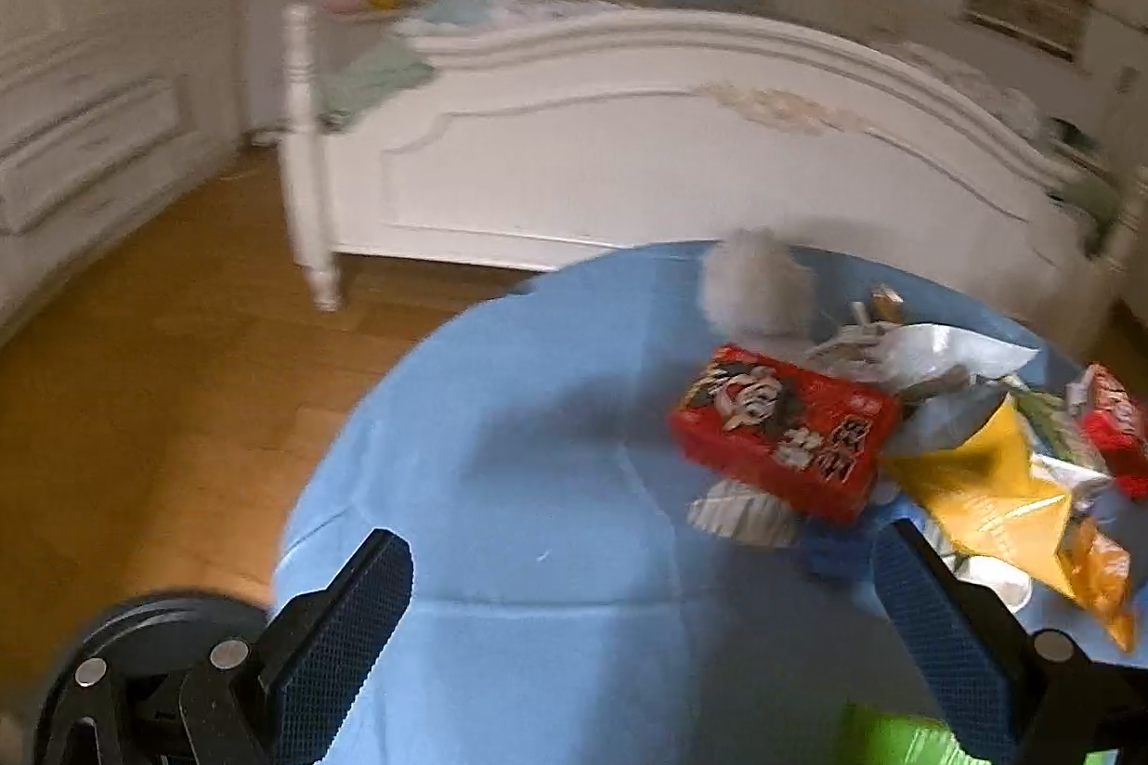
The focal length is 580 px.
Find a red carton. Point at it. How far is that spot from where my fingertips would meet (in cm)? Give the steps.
Where the fingertips would meet: pixel (640, 523), depth ≈ 13.1 cm
Red carton: pixel (782, 428), depth ≈ 22.1 cm
Ahead = object depth - fingertip depth = 22.1 - 13.1 = 9.0 cm
Right of the fingertips ≈ 5.6 cm
Down from the fingertips ≈ -1.3 cm
Distance = √(ahead² + right² + down²) = √(9.0² + 5.6² + (-1.3)²) = 10.7 cm
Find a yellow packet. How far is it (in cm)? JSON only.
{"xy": [983, 491], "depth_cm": 18.6}
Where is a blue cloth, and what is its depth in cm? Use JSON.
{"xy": [580, 756], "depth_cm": 14.9}
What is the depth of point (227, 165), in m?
1.863
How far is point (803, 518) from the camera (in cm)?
23.2
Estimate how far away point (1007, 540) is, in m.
0.187
